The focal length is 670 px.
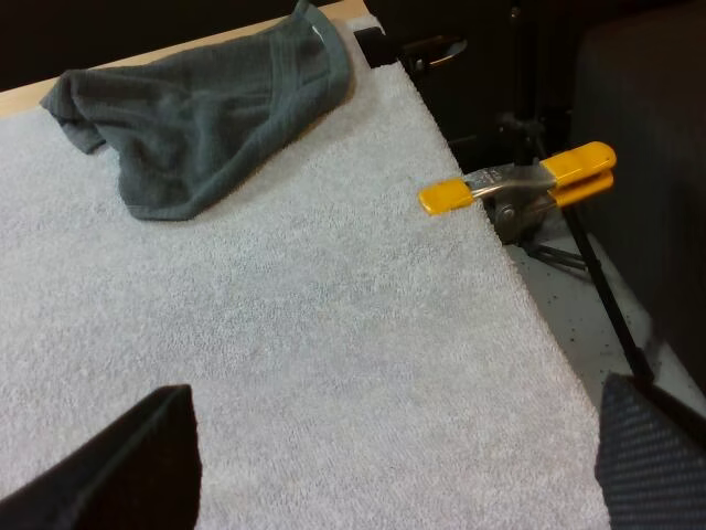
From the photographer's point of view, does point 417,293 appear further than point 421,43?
No

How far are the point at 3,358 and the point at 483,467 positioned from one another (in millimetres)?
288

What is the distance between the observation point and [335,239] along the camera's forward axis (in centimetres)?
43.3

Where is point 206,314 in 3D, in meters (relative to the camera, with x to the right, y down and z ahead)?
(-0.093, 0.023, 0.406)

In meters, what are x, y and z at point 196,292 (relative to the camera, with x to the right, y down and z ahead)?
(-0.102, 0.010, 0.419)

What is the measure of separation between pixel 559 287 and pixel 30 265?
74.5 centimetres

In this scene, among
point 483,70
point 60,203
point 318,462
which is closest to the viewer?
point 318,462

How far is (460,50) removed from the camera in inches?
22.41

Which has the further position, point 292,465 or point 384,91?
point 384,91

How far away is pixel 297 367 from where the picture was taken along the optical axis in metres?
0.369

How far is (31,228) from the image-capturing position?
48.6cm

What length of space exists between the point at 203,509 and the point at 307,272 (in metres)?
0.154

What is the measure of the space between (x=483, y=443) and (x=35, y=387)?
25.3 cm

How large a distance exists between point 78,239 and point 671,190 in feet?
1.762

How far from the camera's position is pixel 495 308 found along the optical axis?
0.376 m

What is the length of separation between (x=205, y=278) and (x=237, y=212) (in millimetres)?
61

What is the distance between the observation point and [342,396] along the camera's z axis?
1.152ft

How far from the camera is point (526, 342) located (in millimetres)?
360

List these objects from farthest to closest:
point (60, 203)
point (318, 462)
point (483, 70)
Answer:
point (483, 70)
point (60, 203)
point (318, 462)

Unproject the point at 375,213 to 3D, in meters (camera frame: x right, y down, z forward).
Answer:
(0.010, -0.041, 0.444)

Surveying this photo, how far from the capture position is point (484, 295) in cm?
38.3

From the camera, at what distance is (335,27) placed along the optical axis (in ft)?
1.991

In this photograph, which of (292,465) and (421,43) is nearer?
(292,465)
